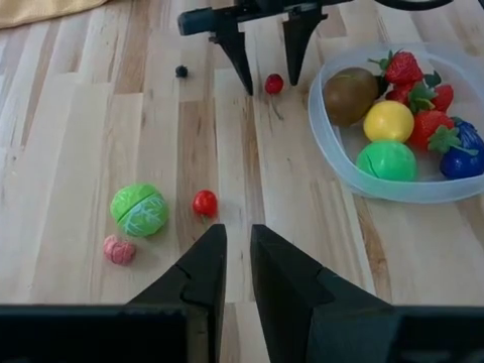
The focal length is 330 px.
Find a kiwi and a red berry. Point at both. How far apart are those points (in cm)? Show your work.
Kiwi: pixel (352, 93), depth ≈ 31.4 cm
Red berry: pixel (204, 203), depth ≈ 30.1 cm
Gap in the image plane ≈ 17.7 cm
Depth gap = 31.4 - 30.1 = 1.3 cm
Distance = √(gap in the image plane² + depth gap²) = √(17.7² + 1.3²) = 17.7 cm
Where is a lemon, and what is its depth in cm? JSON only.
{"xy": [389, 119], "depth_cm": 30.9}
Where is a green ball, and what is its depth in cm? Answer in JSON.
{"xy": [137, 210], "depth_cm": 27.9}
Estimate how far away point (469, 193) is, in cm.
27.5
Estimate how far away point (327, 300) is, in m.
0.060
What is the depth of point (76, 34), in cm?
44.7
